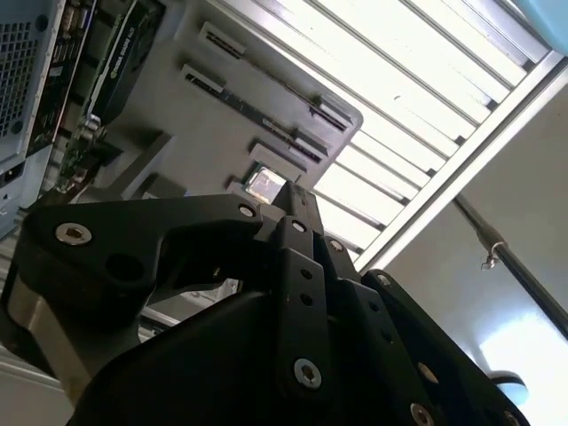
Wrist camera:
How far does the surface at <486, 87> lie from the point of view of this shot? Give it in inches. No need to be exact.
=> 12 in.
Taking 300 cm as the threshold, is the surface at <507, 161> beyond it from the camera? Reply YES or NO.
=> NO.
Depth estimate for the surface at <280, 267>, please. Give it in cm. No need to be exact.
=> 9 cm.
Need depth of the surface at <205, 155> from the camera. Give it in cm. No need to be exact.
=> 34 cm.
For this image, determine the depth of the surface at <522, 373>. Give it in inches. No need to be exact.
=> 70 in.
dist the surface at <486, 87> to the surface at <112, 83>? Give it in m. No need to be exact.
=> 0.31 m.
